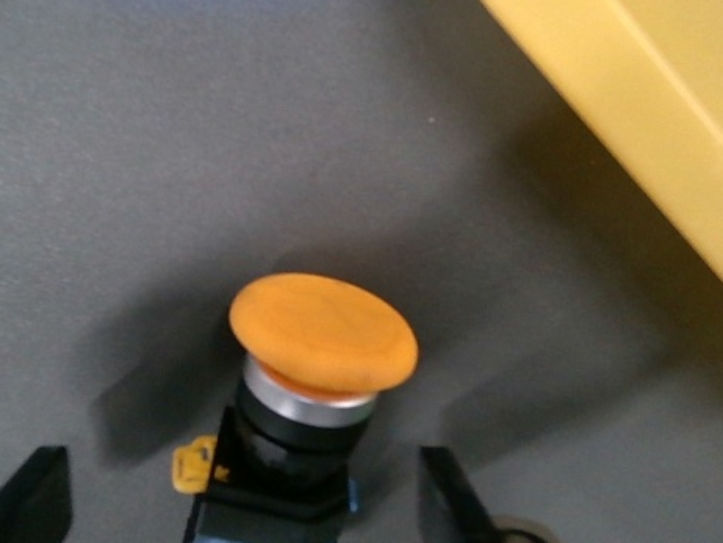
1. How long do you think the orange-yellow button is? (in mm)
Roughly 39 millimeters
